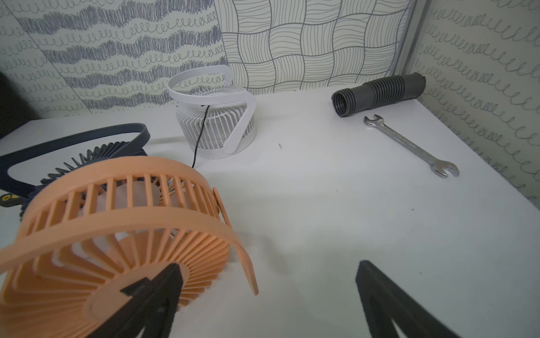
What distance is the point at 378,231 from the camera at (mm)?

approx. 210 mm

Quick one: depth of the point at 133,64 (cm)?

approx. 44.7 cm

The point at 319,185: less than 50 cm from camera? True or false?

true

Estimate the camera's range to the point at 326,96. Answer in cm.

approx. 42.9 cm

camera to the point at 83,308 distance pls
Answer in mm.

approx. 116 mm

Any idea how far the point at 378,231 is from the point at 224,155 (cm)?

approx. 24.0 cm

